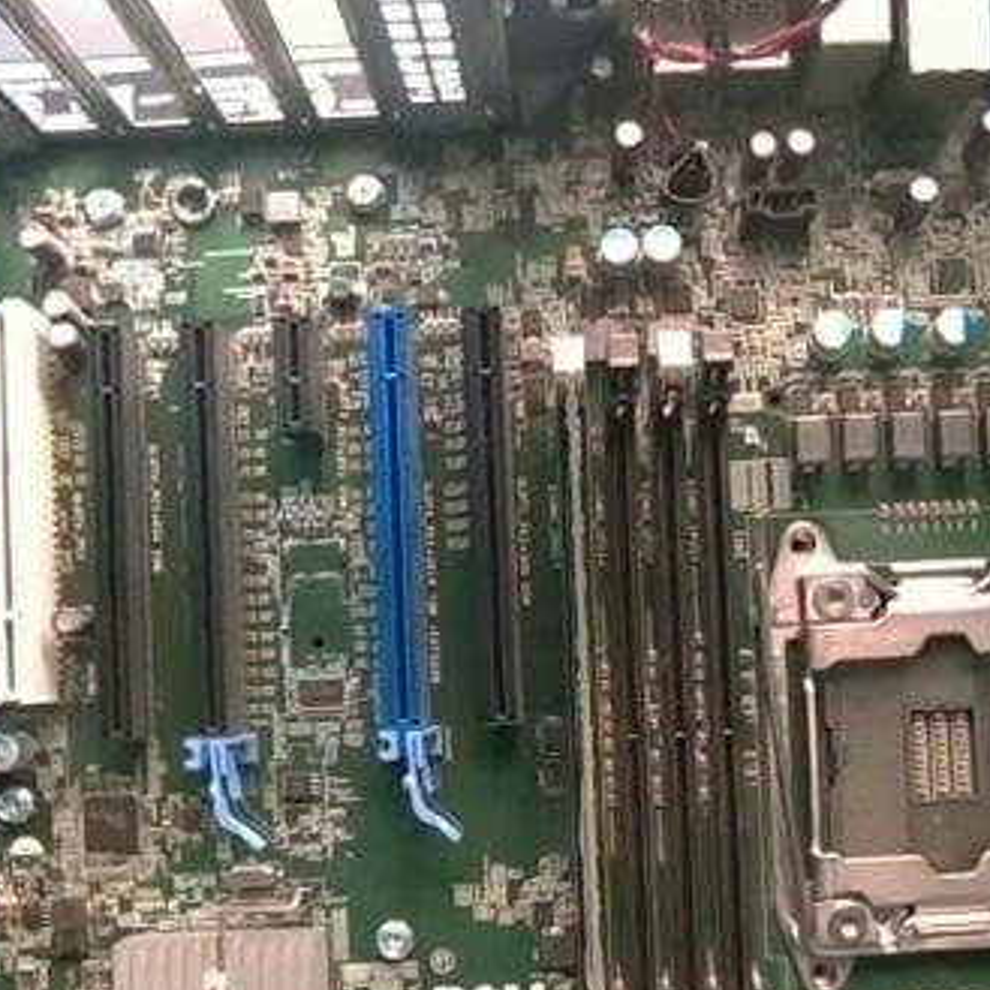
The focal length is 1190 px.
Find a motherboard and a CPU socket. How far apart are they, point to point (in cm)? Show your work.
Motherboard: at (675, 585), depth ~ 26.2 cm
CPU socket: at (934, 711), depth ~ 26.0 cm
Gap across the image ~ 6.3 cm
Depth gap = 26.2 - 26.0 = 0.2 cm
Total distance = sqrt(gap across the image**2 + depth gap**2) = sqrt(6.3**2 + 0.2**2) = 6.3 cm
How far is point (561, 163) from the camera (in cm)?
26.6
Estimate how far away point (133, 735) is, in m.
0.253
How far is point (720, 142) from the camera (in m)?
0.265
